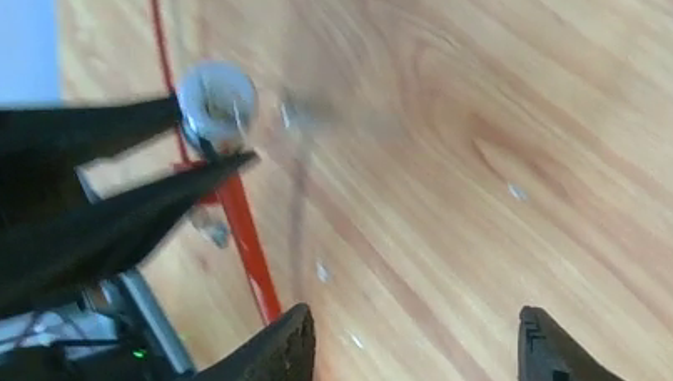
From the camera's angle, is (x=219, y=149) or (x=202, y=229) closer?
(x=219, y=149)

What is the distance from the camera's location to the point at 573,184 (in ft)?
0.750

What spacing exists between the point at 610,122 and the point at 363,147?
5.47 inches

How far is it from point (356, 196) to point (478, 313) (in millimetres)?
90

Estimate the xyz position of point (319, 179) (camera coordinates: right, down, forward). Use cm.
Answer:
(-0.7, -0.5, 37.1)

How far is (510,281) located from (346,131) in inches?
4.55

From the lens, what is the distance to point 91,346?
676 millimetres

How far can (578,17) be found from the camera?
8.46 inches

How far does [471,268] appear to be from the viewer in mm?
281

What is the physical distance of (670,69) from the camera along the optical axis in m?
0.191

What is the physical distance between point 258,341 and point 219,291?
41.1 cm

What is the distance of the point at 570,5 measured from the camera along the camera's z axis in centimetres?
21.7

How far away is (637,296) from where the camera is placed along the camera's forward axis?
214 millimetres

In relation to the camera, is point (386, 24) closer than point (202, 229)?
Yes

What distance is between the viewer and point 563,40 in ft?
0.725

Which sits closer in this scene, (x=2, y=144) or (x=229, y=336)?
(x=2, y=144)

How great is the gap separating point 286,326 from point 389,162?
0.191 m

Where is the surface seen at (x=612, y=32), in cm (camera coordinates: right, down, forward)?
(8.1, -4.7, 20.5)

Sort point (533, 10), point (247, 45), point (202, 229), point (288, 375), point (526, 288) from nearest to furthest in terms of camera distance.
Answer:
point (288, 375) < point (533, 10) < point (526, 288) < point (247, 45) < point (202, 229)

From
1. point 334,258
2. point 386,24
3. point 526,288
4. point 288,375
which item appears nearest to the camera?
point 288,375

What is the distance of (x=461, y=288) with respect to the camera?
0.289m

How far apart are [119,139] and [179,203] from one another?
0.107 ft

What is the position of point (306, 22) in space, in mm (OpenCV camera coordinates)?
(-13, -79, 351)
